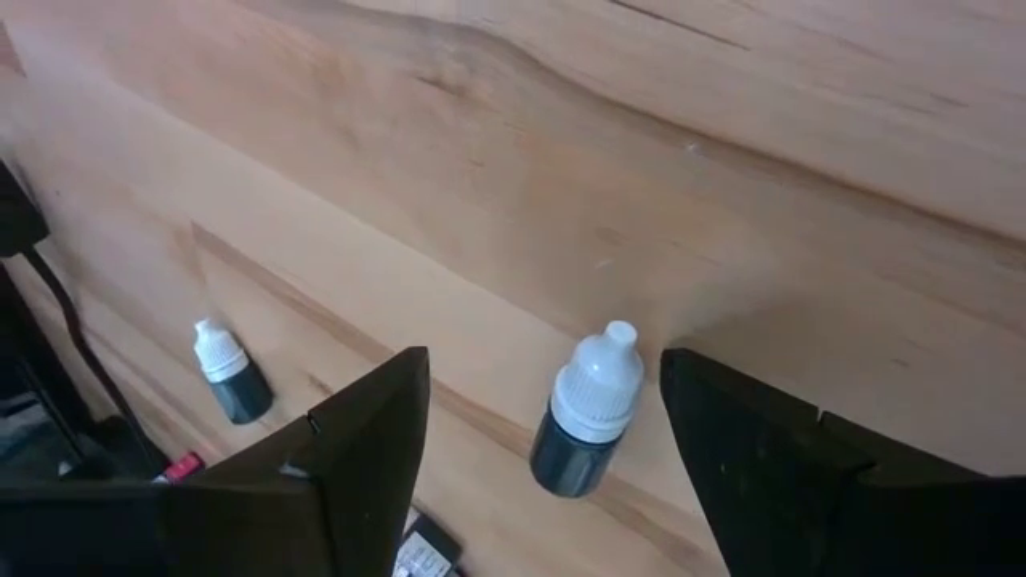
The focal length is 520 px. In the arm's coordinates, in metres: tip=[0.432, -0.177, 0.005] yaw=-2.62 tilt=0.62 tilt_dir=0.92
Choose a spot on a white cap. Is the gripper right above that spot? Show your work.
White cap: pixel (600, 377)
Going straight down, the gripper lands at: (562, 373)
Gap right in the picture ≈ 0.008 m
Gap up in the picture ≈ 0.002 m
Picture right, in the arm's axes = (cos(yaw), sin(yaw)) = (cos(-2.62), sin(-2.62)) = (-0.867, -0.498)
Picture up, in the arm's axes = (-sin(yaw), cos(yaw)) = (0.498, -0.867)
Move = gap right × picture right + gap up × picture up = 0.008 × (-0.867, -0.498) + 0.002 × (0.498, -0.867) = (-0.006, -0.006) m
New position = tip + move = (0.432, -0.177) + (-0.006, -0.006) = (0.426, -0.183) m
Distance to move = √((-0.006)² + (-0.006)²) = 0.008 m
Lined up (within 0.02 m)? 0.008 < 0.02, so yes
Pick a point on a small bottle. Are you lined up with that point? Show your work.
Small bottle: pixel (589, 414)
Going straight down, the gripper lands at: (562, 373)
Gap right in the picture ≈ 0.007 m
Gap up in the picture ≈ -0.005 m
Picture right, in the arm's axes = (cos(yaw), sin(yaw)) = (cos(-2.62), sin(-2.62)) = (-0.867, -0.498)
Picture up, in the arm's axes = (-sin(yaw), cos(yaw)) = (0.498, -0.867)
Move = gap right × picture right + gap up × picture up = 0.007 × (-0.867, -0.498) + (-0.005) × (0.498, -0.867) = (-0.009, 0.001) m
New position = tip + move = (0.432, -0.177) + (-0.009, 0.001) = (0.423, -0.176) m
Distance to move = √((-0.009)² + 0.001²) = 0.009 m
Lined up (within 0.02 m)? 0.009 < 0.02, so yes
